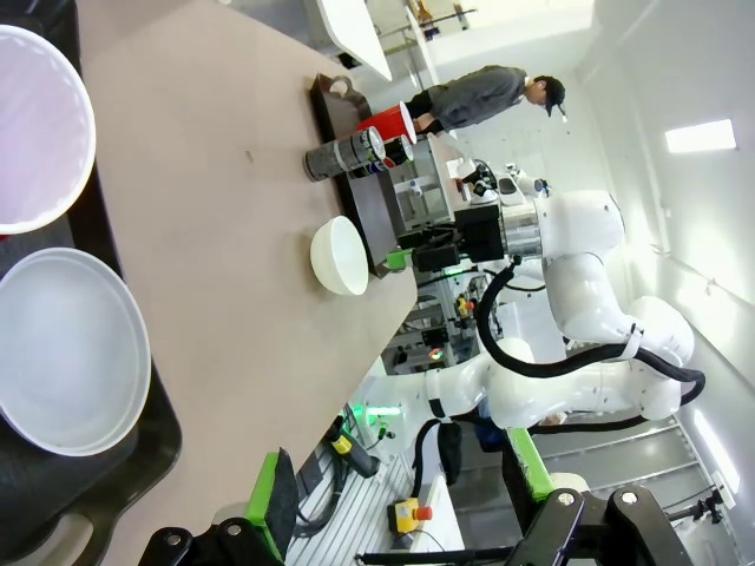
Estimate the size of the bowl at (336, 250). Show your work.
True size ≈ 10.5 cm
Opposite edges: (326, 222), (351, 295)
Size in the image = sqrt((351 - 326)^2 + (295 - 222)^2) = 77 px
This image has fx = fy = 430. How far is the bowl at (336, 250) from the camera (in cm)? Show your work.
Distance from the camera = focal length * true size / size in the image = 430 * 10.5 / 77 = 58.6 cm
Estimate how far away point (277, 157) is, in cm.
58.9
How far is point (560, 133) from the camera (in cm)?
379.0
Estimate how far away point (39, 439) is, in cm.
19.2
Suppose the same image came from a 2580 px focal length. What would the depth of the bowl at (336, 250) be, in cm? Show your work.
Distance from the camera = focal length * true size / size in the image = 2580 * 10.5 / 77 = 351.8 cm
